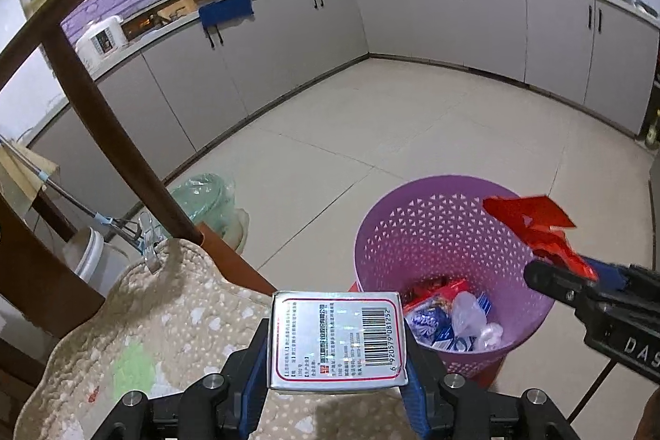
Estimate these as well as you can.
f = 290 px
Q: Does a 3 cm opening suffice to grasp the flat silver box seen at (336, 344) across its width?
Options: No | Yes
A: No
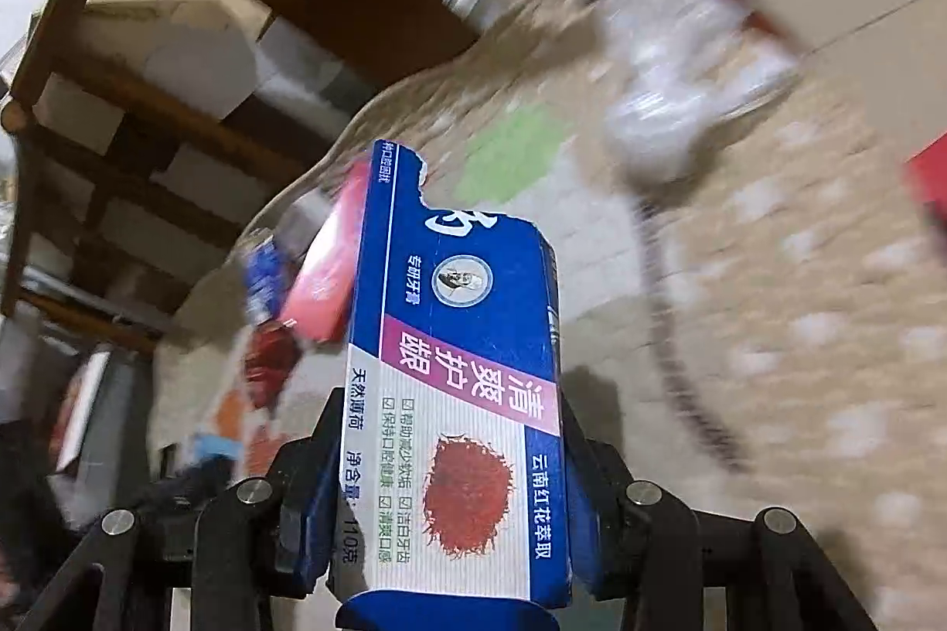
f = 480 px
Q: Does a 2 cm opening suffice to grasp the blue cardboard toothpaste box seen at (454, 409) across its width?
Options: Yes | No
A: No
